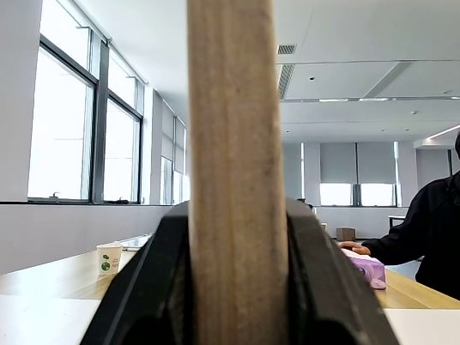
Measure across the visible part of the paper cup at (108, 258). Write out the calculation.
True size ≈ 4.8 cm
Endpoints: (98, 258), (119, 258)
Size in pixels = 119 − 98 = 21 px
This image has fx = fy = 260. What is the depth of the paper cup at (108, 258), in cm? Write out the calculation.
Depth = focal length × true size ÷ size in pixels = 260 × 4.8 ÷ 21 = 59.4 cm
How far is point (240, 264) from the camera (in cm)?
6.1
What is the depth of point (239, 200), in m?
0.061
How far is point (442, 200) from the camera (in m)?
0.910
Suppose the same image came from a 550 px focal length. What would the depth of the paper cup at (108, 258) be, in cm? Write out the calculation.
Depth = focal length × true size ÷ size in pixels = 550 × 4.8 ÷ 21 = 125.7 cm
